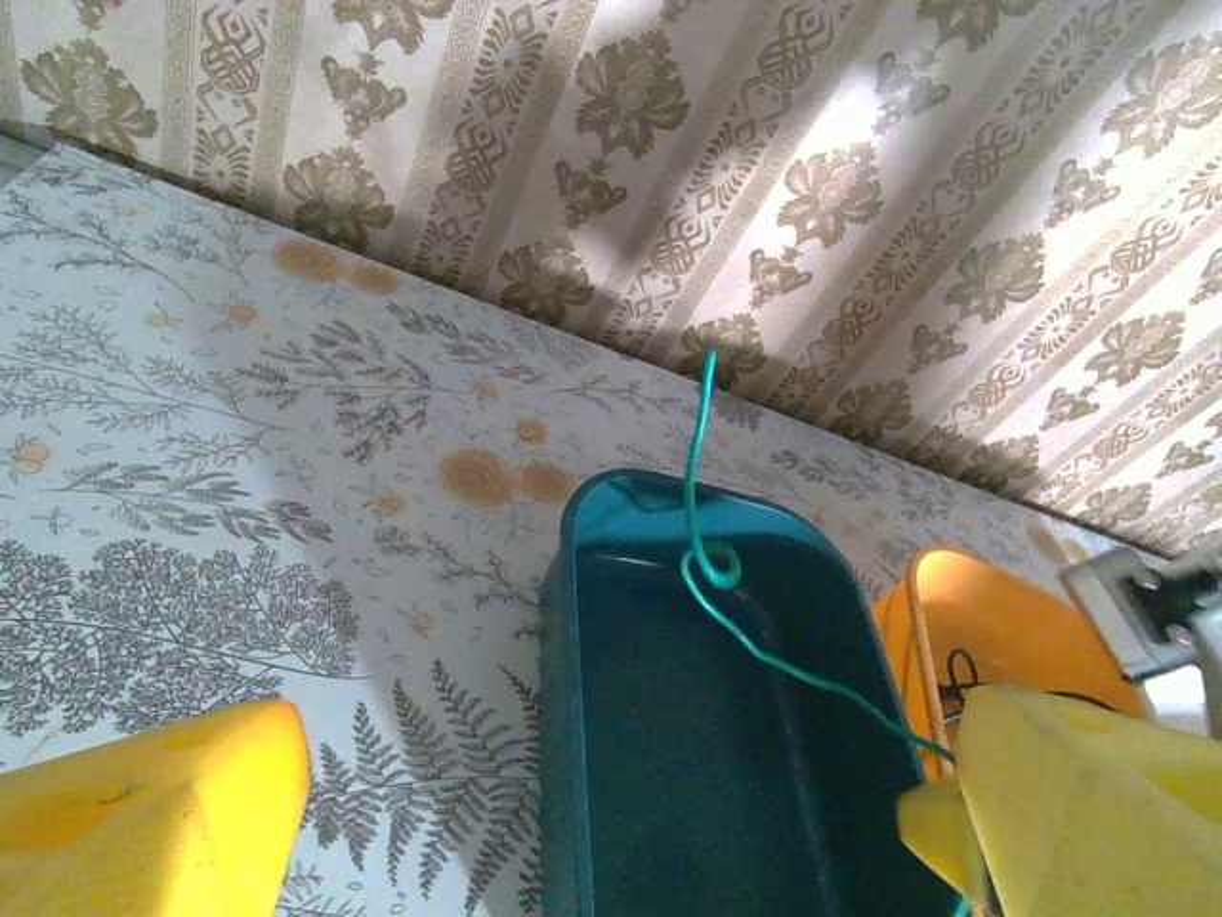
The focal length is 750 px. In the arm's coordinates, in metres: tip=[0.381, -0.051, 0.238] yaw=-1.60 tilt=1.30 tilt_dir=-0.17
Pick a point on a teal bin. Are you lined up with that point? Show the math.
Teal bin: at (573, 726)
Where the gripper would land if lowered vertically: below the image
Gap right in the image ≈ 0.052 m
Gap up in the image ≈ 0.081 m
Image right, in the arm's axes = (cos(yaw), sin(yaw)) = (cos(-1.60), sin(-1.60)) = (-0.029, -1.000)
Image up, in the arm's axes = (-sin(yaw), cos(yaw)) = (1.000, -0.029)
Move = gap right * image right + gap up * image up = 0.052 * (-0.029, -1.000) + 0.081 * (1.000, -0.029) = (0.079, -0.054) m
New position = tip + move = (0.381, -0.051) + (0.079, -0.054) = (0.460, -0.105) m
Length of the move = sqrt(0.079^2 + (-0.054)^2) = 0.096 m
Lined up (within 0.02 m)? 0.096 >= 0.02, so no
